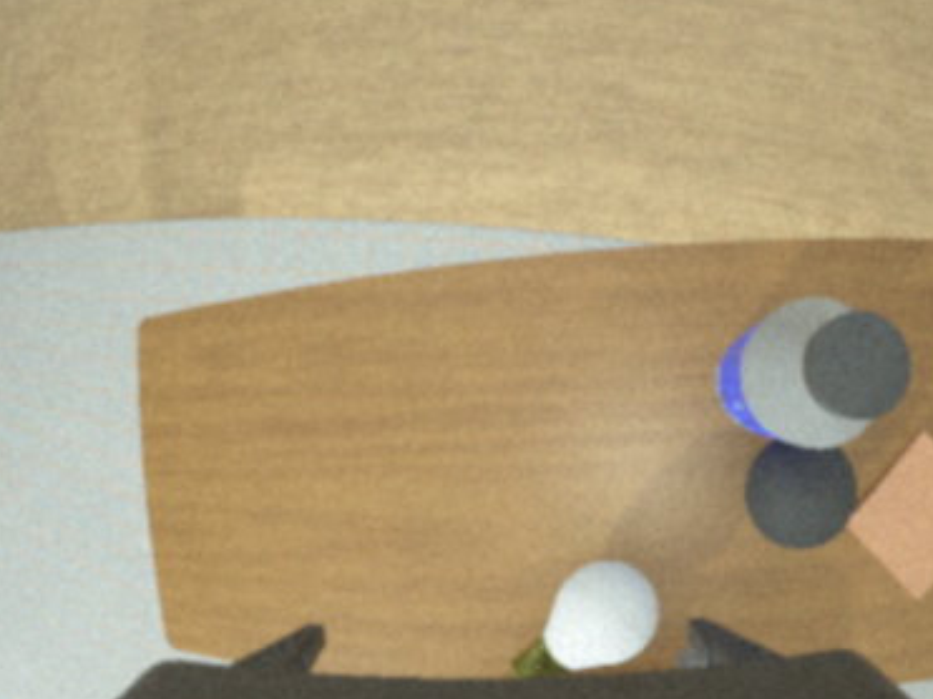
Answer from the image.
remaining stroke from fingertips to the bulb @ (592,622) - 12.4 cm
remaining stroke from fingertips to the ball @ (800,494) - 10.3 cm
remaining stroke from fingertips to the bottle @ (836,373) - 1.1 cm
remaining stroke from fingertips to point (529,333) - 19.6 cm
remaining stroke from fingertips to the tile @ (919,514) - 12.6 cm
